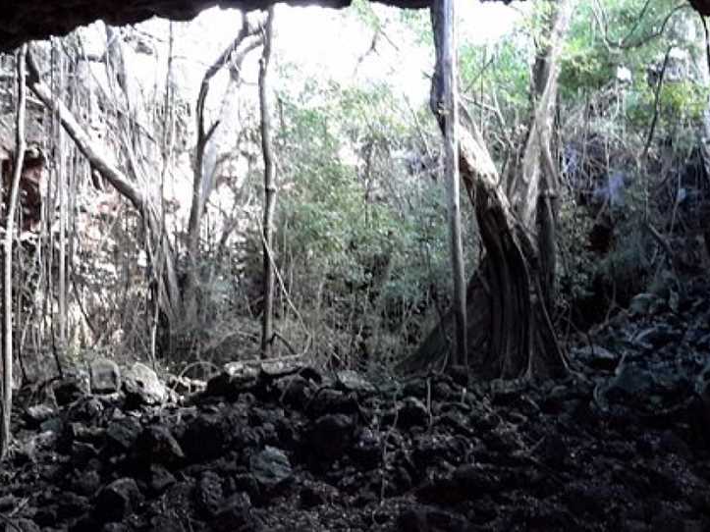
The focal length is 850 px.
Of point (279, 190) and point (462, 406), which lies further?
point (279, 190)

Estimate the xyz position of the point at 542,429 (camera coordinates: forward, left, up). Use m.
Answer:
(4.43, -0.98, -0.85)

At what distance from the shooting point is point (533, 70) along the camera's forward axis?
273 inches

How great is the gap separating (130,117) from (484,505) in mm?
5018

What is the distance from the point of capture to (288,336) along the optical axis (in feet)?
24.6

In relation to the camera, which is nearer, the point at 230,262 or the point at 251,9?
the point at 251,9

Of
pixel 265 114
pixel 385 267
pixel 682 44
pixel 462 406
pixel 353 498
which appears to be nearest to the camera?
pixel 353 498

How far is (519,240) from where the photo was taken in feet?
18.8

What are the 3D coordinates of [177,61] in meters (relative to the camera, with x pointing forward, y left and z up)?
(8.53, 1.79, 2.06)

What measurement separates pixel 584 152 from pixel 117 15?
5698 mm

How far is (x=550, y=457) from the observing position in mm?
4074

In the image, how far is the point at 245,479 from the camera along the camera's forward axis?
12.8 ft

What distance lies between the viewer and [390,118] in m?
8.31

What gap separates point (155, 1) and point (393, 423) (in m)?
2.40

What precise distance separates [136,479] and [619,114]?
5911 millimetres

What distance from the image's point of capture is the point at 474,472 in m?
3.85

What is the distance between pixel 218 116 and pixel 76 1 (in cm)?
480

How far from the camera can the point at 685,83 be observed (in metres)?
7.17

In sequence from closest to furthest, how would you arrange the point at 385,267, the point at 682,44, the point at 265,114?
1. the point at 265,114
2. the point at 682,44
3. the point at 385,267

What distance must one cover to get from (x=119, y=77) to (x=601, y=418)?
5.14 meters

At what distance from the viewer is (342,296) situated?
8.69 meters

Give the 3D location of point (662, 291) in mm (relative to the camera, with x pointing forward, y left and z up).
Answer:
(7571, -2723, -222)
